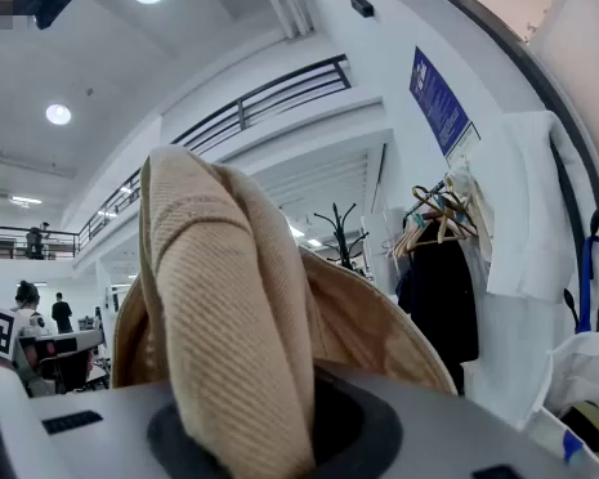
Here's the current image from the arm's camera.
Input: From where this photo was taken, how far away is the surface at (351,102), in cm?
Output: 152.8 centimeters
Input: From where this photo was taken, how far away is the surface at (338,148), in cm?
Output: 172.8 centimeters
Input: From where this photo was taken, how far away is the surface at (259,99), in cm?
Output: 220.9 centimeters
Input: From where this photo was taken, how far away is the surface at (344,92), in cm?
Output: 156.0 centimeters
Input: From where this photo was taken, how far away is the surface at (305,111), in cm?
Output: 164.7 centimeters
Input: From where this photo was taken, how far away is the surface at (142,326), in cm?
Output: 8.2 centimeters
